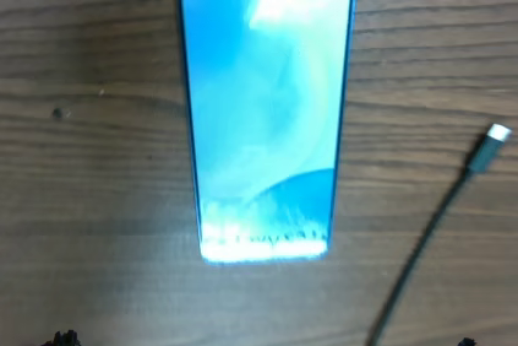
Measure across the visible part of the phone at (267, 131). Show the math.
True span ≈ 7.3 cm
Edges: (190, 131), (339, 131)
Span in pixels = 339 - 190 = 149 px
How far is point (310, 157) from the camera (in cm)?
20.4
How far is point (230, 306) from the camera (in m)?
0.259
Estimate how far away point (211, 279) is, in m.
0.246
